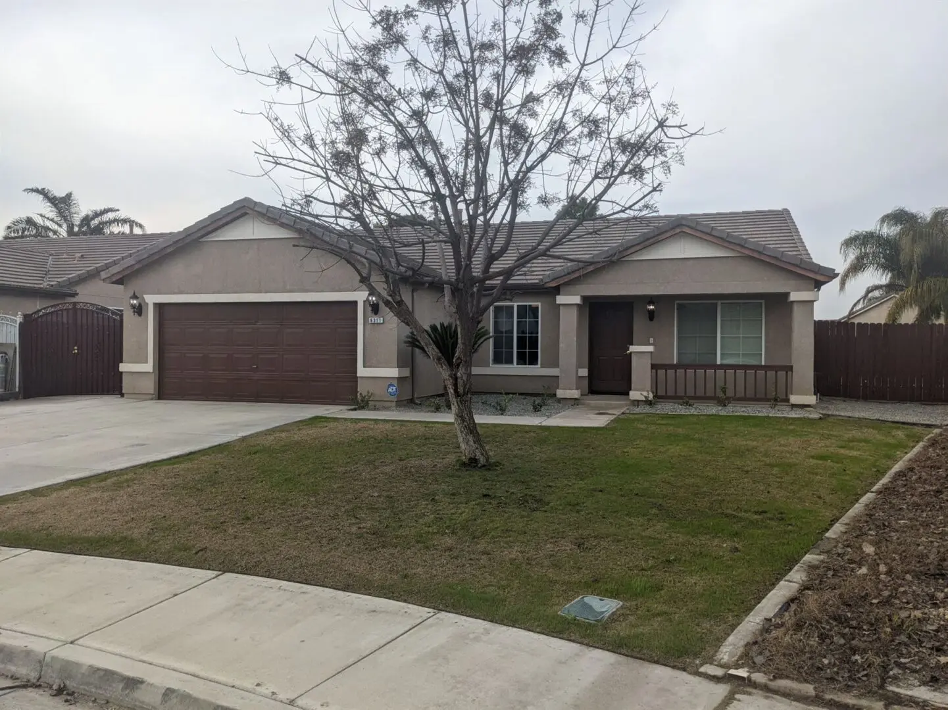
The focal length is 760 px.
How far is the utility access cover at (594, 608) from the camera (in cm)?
484.8
